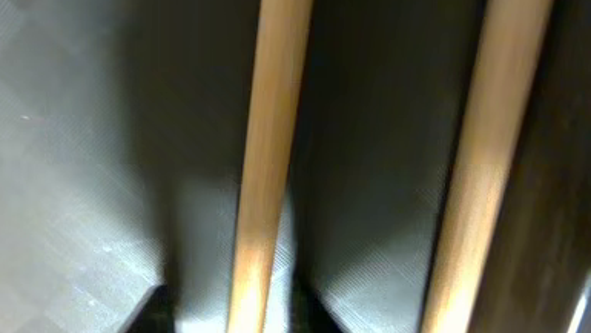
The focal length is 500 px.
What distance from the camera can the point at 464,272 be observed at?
89mm

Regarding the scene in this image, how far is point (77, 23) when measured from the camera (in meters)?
0.075

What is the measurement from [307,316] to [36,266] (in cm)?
5.6

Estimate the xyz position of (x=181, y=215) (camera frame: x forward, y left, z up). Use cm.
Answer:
(9.1, 2.1, -0.9)

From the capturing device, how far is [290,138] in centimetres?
8.2

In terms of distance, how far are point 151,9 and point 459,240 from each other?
0.206 feet

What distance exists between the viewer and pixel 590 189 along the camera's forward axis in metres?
0.084

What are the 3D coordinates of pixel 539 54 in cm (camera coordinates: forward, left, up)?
(7.5, -3.5, 1.6)

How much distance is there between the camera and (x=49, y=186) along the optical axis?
8.9 centimetres

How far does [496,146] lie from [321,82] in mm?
28

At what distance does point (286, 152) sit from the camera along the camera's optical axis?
8.2cm

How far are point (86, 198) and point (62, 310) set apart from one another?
3.0cm

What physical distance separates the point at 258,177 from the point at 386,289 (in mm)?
35

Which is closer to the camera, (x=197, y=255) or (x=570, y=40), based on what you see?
(x=570, y=40)

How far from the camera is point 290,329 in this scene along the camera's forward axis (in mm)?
97

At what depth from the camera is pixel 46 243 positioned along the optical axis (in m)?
0.095

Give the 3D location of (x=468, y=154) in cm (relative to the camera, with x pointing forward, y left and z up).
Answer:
(8.2, -2.7, 0.2)

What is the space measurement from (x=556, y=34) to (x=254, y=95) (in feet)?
0.146

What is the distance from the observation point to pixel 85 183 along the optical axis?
3.48 inches
